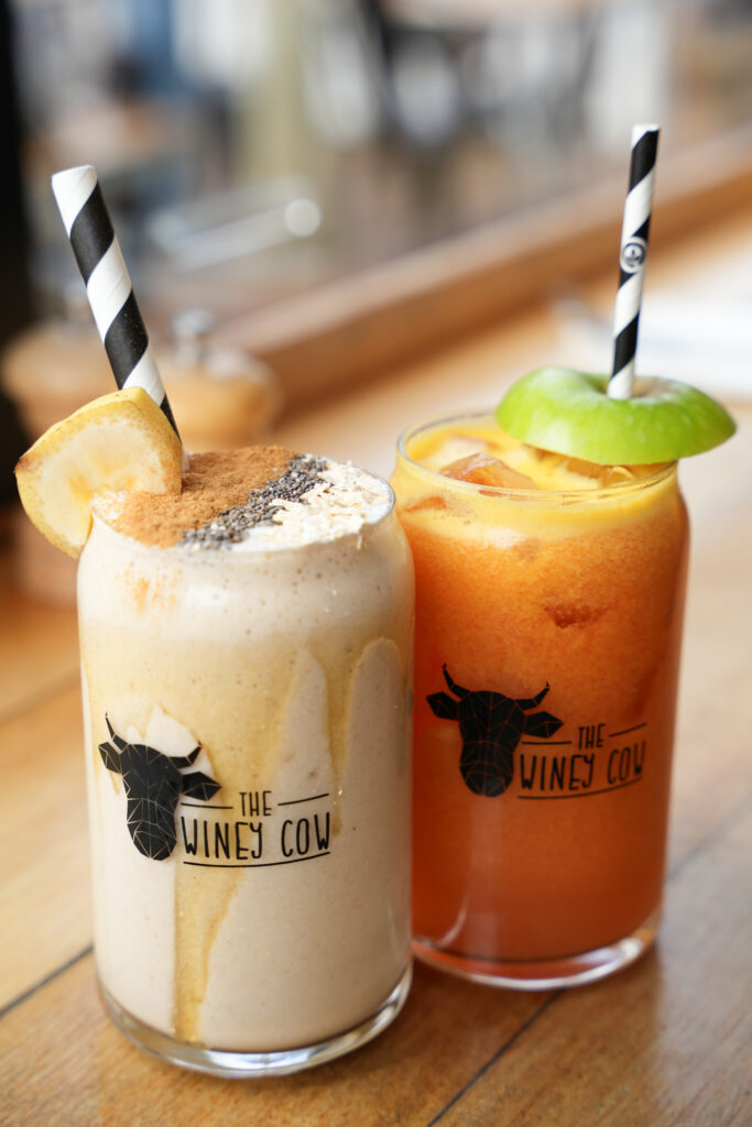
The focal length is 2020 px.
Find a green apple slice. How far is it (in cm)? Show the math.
Position in the image: (611, 422)
Opposite edges: (497, 408), (736, 428)
Apparent span = √((736 - 497)² + (428 - 408)²) = 240 px
Physical span ≈ 5.9 cm
Depth = focal length × physical span / apparent span = 2020 × 5.9 / 240 = 49.7 cm
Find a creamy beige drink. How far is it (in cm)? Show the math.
Position in the image: (250, 758)
Opposite edges: (246, 452), (250, 1065)
Apparent span = √((250 - 246)² + (1065 - 452)²) = 613 px
Physical span ≈ 14.3 cm
Depth = focal length × physical span / apparent span = 2020 × 14.3 / 613 = 47.1 cm
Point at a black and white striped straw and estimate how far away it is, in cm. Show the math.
Position in the image: (633, 259)
Opposite edges: (618, 397), (645, 126)
Apparent span = √((645 - 618)² + (397 - 126)²) = 272 px
Physical span ≈ 6.8 cm
Depth = focal length × physical span / apparent span = 2020 × 6.8 / 272 = 50.5 cm
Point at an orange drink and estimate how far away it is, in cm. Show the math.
Position in the image: (542, 703)
Opposite edges: (536, 451), (542, 983)
Apparent span = √((542 - 536)² + (983 - 451)²) = 532 px
Physical span ≈ 13.3 cm
Depth = focal length × physical span / apparent span = 2020 × 13.3 / 532 = 50.5 cm
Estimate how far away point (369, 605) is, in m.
0.463
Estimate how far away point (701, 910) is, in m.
0.563
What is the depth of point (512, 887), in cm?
51.9
